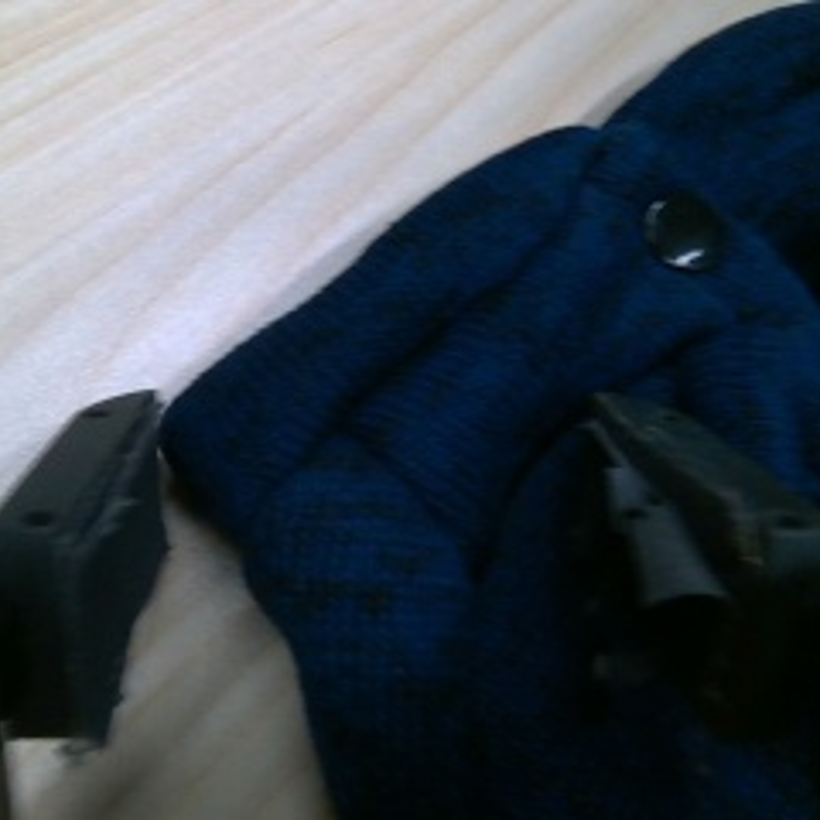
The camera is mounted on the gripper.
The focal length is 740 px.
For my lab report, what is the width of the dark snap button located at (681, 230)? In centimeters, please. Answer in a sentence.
For the dark snap button located at (681, 230), the width is 1 centimeter.

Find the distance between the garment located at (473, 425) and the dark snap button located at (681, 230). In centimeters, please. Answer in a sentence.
Measured in 3D, the distance from the garment located at (473, 425) to the dark snap button located at (681, 230) is 4 centimeters.

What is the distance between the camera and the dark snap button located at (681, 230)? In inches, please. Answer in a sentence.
Relative to the camera, the dark snap button located at (681, 230) sits at a depth of 4 inches.

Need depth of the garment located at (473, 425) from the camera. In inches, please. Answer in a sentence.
Seen from the camera, the garment located at (473, 425) lies at a depth of 3 inches.

